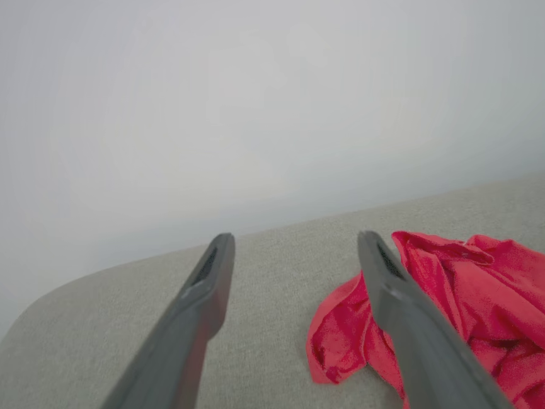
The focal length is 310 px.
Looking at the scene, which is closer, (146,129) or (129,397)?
(129,397)

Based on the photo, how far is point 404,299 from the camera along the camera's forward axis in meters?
0.07

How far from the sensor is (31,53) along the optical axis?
1.187 feet

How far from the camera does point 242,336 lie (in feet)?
0.96

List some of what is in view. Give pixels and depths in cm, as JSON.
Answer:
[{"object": "pale wall", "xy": [211, 102], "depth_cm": 41.2}, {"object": "garment", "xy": [527, 310], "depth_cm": 19.2}]

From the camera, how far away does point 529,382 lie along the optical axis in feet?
0.59

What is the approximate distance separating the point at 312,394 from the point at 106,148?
1.309ft

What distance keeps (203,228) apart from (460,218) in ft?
1.28

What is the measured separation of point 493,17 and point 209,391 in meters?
0.55

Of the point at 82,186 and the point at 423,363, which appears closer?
the point at 423,363

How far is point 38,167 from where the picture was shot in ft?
1.49

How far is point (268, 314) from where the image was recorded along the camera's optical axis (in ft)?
1.00

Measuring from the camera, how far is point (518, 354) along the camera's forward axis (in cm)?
19.9

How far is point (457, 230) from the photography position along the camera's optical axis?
1.173 ft

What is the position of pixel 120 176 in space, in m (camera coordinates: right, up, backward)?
(-0.223, 0.042, -0.468)

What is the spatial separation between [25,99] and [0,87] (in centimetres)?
2.9

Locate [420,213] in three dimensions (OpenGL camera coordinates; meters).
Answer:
(0.196, -0.012, -0.396)

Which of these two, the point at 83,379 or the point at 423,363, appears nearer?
the point at 423,363
